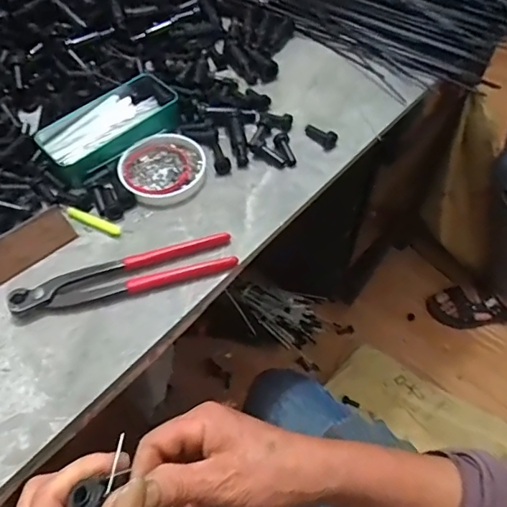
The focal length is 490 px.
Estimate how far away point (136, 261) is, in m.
0.43
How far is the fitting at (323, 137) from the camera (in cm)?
53.3
